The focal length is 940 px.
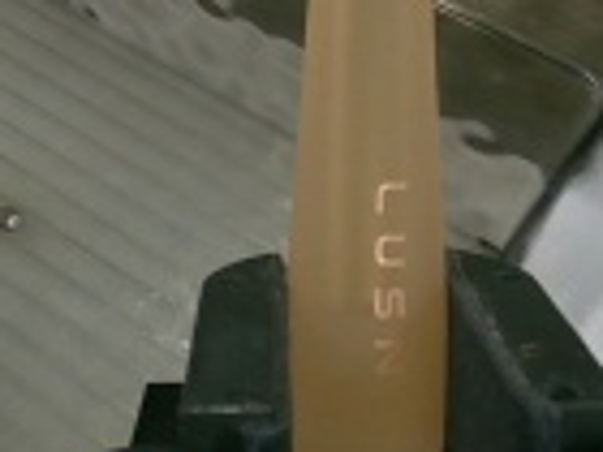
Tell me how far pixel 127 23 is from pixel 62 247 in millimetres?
82

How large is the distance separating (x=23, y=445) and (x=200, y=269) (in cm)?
6.7

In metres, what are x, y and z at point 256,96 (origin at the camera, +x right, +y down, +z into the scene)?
(-0.014, -0.039, 0.290)

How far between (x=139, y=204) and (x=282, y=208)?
0.136 ft

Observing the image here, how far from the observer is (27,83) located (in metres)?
0.296

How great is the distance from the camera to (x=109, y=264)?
0.262 metres

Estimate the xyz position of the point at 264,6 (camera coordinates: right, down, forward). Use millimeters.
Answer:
(-10, -61, 263)

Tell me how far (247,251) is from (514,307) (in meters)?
0.179

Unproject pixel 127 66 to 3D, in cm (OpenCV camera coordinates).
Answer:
(-5.6, -5.1, 30.1)

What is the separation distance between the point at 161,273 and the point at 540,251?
10.9 centimetres

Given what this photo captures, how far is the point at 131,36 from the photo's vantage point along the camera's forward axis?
1.000 ft

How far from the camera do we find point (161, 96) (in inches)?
11.64

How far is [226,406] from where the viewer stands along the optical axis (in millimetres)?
75

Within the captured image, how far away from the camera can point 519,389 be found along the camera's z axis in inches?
3.07

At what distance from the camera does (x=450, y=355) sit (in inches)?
3.80

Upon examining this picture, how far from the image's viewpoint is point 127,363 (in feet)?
0.805

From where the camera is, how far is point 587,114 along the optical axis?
0.669 feet
